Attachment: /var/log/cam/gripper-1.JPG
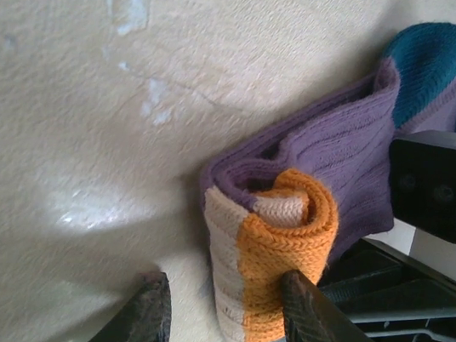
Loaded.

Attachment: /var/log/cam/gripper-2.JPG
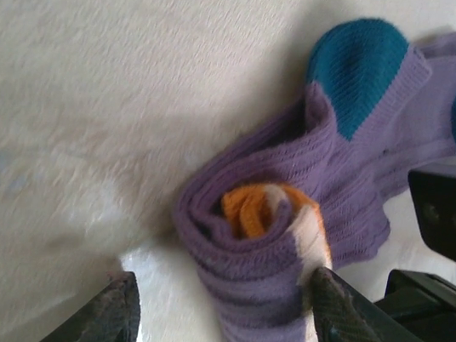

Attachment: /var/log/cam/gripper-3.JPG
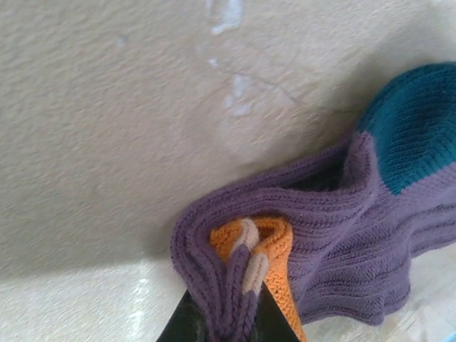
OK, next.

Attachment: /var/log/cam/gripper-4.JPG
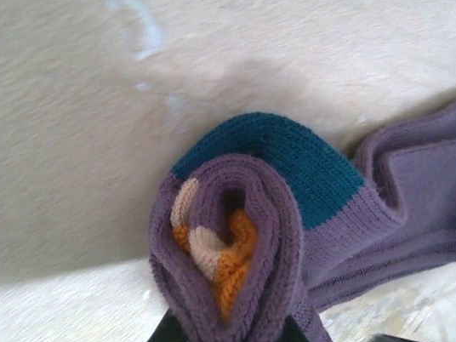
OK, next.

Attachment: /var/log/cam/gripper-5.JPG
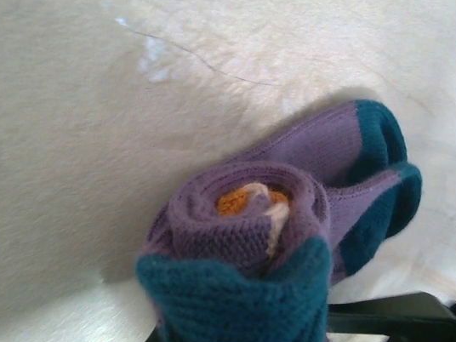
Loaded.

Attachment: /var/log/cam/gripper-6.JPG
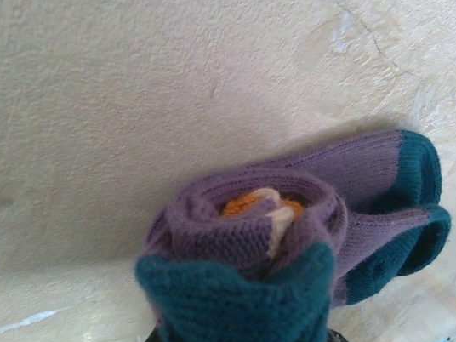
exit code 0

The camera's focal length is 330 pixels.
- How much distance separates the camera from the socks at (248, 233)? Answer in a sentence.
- Relative to the camera, the socks at (248, 233) sit at a depth of 7.2 centimeters.
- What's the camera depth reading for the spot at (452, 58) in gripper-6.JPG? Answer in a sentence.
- Looking through the camera, the spot at (452, 58) in gripper-6.JPG is about 12.2 centimeters away.
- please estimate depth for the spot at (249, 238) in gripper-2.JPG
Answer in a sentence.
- Relative to the camera, the spot at (249, 238) in gripper-2.JPG sits at a depth of 8.6 centimeters.
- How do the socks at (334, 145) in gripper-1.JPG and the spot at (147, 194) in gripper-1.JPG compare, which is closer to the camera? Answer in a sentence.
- Of the socks at (334, 145) in gripper-1.JPG and the spot at (147, 194) in gripper-1.JPG, nearest the camera position is the spot at (147, 194) in gripper-1.JPG.
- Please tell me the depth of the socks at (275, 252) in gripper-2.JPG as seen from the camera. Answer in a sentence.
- Along the camera's viewing axis, the socks at (275, 252) in gripper-2.JPG is 8.3 centimeters out.
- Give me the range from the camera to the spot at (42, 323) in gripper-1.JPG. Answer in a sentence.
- From the look of it, the spot at (42, 323) in gripper-1.JPG is 7.2 centimeters from the camera.
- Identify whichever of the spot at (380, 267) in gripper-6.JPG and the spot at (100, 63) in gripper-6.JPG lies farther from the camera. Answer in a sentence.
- Measured from the camera, the farther of the spot at (380, 267) in gripper-6.JPG and the spot at (100, 63) in gripper-6.JPG is the spot at (380, 267) in gripper-6.JPG.
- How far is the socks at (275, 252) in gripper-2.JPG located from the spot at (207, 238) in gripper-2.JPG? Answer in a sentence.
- Going straight from the socks at (275, 252) in gripper-2.JPG to the spot at (207, 238) in gripper-2.JPG covers 1.8 centimeters.
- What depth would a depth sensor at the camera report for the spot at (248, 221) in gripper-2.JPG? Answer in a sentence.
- The camera is separated from the spot at (248, 221) in gripper-2.JPG by 9.0 centimeters.
